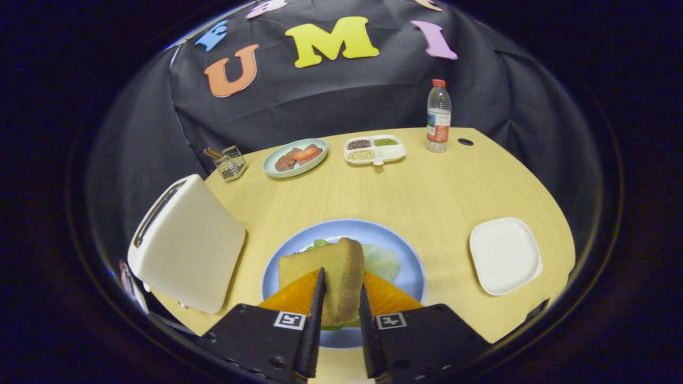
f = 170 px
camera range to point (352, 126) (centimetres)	69.4
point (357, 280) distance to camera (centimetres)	11.0
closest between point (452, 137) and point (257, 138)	point (452, 137)
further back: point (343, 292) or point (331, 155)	point (331, 155)
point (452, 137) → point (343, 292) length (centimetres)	63.4
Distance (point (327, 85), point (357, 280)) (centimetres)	75.2
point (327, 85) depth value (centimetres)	56.3
